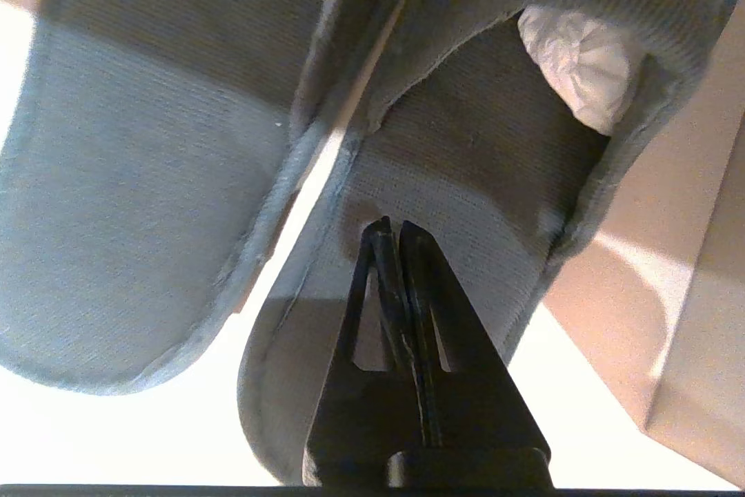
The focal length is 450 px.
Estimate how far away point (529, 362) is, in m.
0.17
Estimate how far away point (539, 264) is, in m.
0.15
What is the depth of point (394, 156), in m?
0.13
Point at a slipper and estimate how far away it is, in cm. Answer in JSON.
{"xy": [481, 164], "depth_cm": 13.7}
